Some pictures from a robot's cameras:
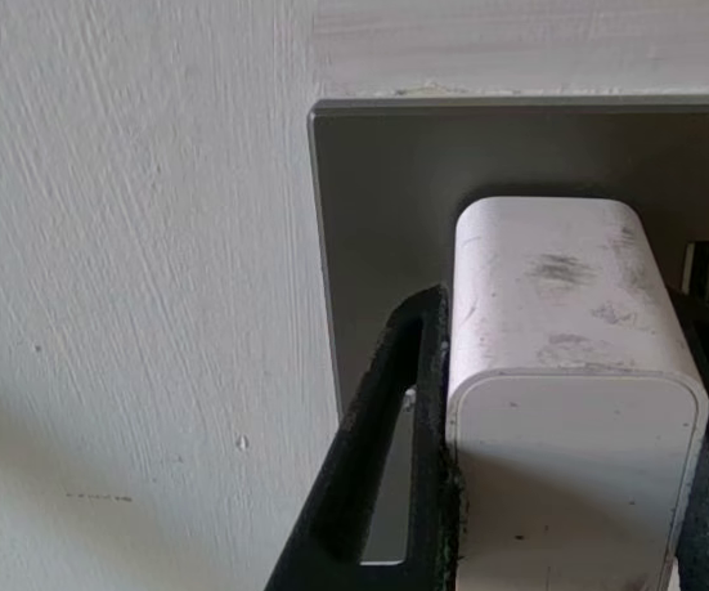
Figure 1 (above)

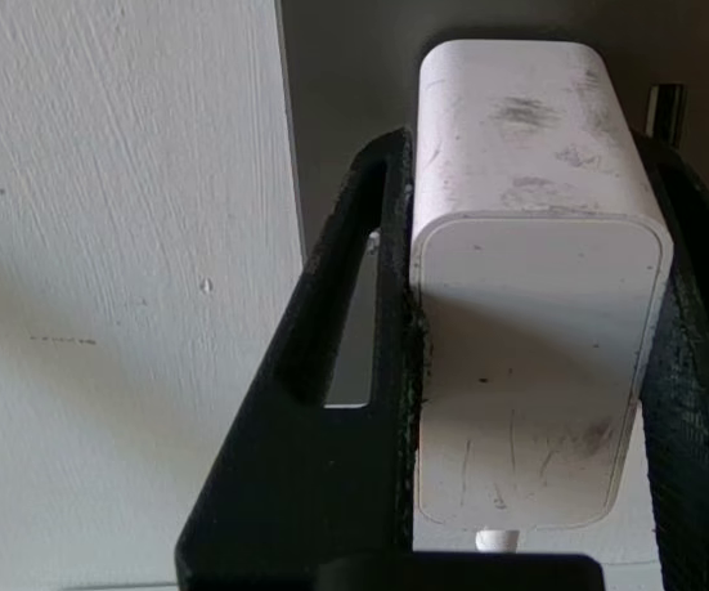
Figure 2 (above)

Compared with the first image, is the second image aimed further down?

Yes.

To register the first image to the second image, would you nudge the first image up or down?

Up.

